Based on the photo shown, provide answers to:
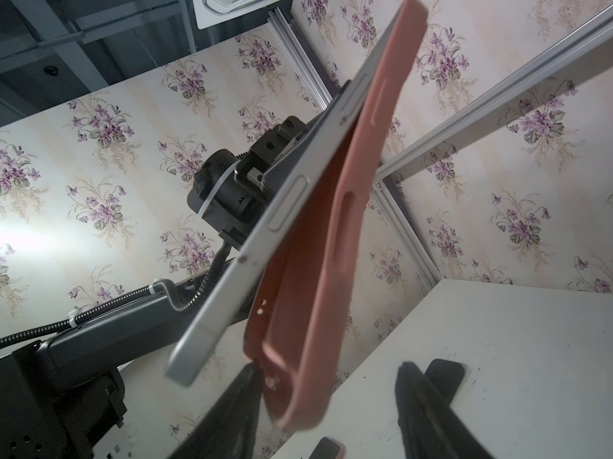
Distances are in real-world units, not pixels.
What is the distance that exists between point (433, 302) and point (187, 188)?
2.442ft

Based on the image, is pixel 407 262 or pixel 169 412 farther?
pixel 407 262

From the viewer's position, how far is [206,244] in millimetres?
710

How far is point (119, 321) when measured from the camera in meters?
0.276

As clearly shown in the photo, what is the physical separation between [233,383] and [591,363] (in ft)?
1.736

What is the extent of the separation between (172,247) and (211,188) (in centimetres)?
48.9

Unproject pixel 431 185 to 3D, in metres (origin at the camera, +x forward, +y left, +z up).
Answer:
(0.709, -0.361, 0.118)

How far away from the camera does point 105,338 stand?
0.279 meters

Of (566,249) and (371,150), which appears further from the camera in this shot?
(566,249)

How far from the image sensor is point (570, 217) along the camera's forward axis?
43.9 centimetres

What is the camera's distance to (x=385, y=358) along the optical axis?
0.652 metres

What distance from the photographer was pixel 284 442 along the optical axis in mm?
682

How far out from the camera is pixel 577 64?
34.9cm

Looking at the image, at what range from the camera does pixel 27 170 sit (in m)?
0.630

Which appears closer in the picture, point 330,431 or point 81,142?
point 330,431

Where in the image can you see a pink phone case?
[328, 258]

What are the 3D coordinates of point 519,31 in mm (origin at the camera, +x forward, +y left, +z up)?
(389, -349, 304)

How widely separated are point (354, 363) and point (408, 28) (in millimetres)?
812
